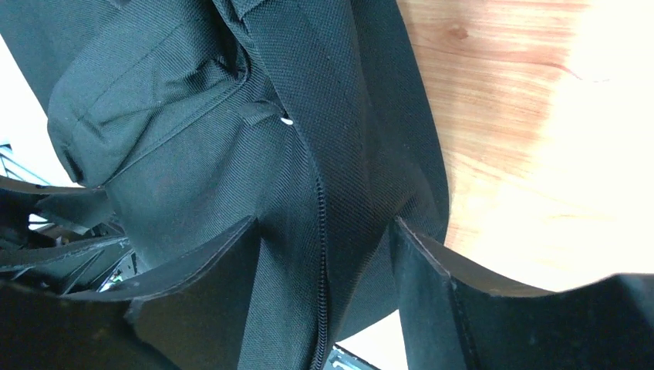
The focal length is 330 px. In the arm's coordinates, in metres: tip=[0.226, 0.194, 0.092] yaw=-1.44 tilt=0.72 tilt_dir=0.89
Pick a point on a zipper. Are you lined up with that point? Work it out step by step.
Zipper: pixel (323, 284)
Going straight down, the gripper lands at: (310, 223)
Offset right in the image: about 0.022 m
Offset up in the image: about -0.008 m
Image right, in the arm's axes = (cos(yaw), sin(yaw)) = (cos(-1.44), sin(-1.44)) = (0.130, -0.991)
Image up, in the arm's axes = (-sin(yaw), cos(yaw)) = (0.991, 0.130)
Move = offset right * image right + offset up * image up = 0.022 * (0.130, -0.991) + (-0.008) * (0.991, 0.130) = (-0.005, -0.023) m
New position = tip + move = (0.226, 0.194) + (-0.005, -0.023) = (0.221, 0.171) m
Distance to move = sqrt((-0.005)^2 + (-0.023)^2) = 0.024 m
Lined up (within 0.02 m)? 0.024 >= 0.02, so no
